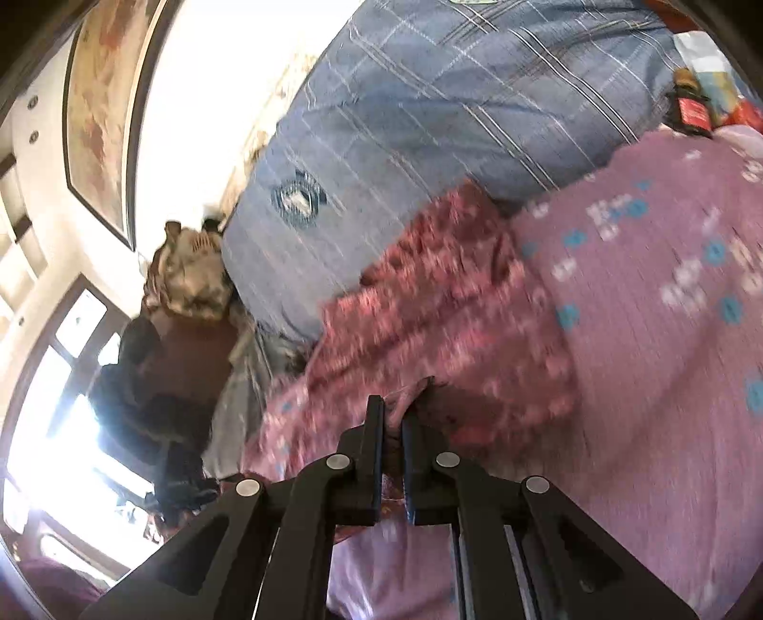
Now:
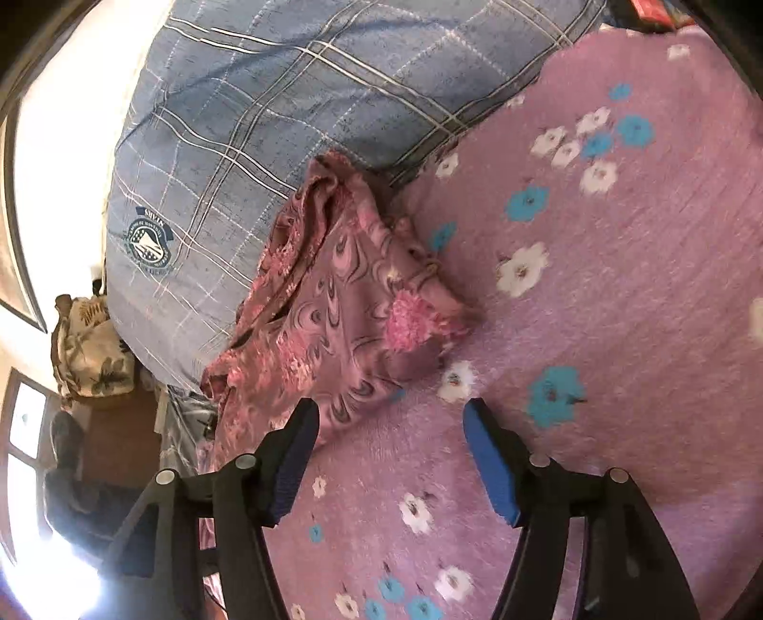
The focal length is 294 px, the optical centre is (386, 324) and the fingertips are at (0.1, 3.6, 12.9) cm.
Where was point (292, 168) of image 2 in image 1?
[440, 183]
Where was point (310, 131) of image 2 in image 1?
[458, 163]
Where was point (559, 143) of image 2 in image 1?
[600, 210]
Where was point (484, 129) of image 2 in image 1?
[567, 193]
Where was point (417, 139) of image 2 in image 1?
[524, 187]
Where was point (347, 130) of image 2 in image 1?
[483, 171]
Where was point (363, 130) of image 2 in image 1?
[493, 173]
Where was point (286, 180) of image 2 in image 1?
[434, 190]
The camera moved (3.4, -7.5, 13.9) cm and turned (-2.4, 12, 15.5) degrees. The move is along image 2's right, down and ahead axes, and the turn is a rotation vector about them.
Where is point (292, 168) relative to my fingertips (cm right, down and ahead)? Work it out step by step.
In image 1: (440, 183)
Lens distortion: too large to triangulate
Estimated depth ≈ 26.5 cm
Right of the camera ≈ -9.8 cm
Down from the camera ≈ -16.3 cm
From the fingertips = (right, down, depth) - fingertips = (-9.8, -16.3, 26.5) - (0.1, 3.6, 12.9) = (-9.9, -19.9, 13.6) cm
Between the fingers? no
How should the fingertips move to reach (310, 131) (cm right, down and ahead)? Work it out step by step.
In image 1: (458, 163)
Lens distortion: too large to triangulate
Estimated depth ≈ 23.7 cm
Right of the camera ≈ -7.5 cm
Down from the camera ≈ -18.9 cm
From the fingertips = (right, down, depth) - fingertips = (-7.5, -18.9, 23.7) - (0.1, 3.6, 12.9) = (-7.6, -22.5, 10.8) cm
Between the fingers? no
